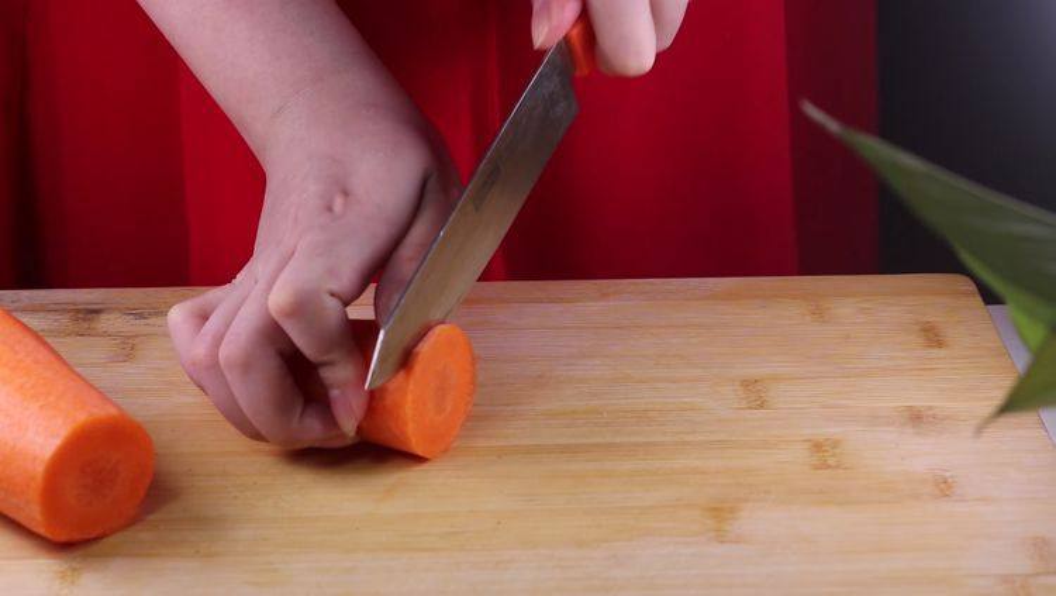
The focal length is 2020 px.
### How much jaw opening does the carrot at pixel (421, 393) require in centimetres? No need to be exact.
~4 cm

### Camera distance of the carrot at pixel (421, 393) in centimetres? No need to be exact.
~60 cm

### What's the distance to the knife from the camera position in centimetres? No need to be exact.
~60 cm

